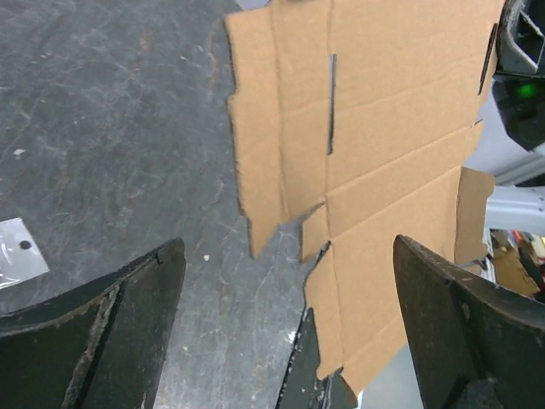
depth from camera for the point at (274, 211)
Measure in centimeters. About 14.5 centimeters
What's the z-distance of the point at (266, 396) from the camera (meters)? About 0.418 meters
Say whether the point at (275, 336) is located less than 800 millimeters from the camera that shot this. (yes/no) Yes
